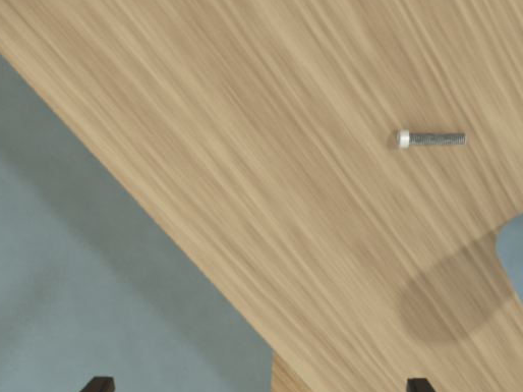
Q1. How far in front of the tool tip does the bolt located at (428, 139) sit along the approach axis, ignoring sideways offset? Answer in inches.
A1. About 9.0 in.

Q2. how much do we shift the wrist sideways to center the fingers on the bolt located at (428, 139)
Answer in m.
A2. That's 0.094 m to the right.

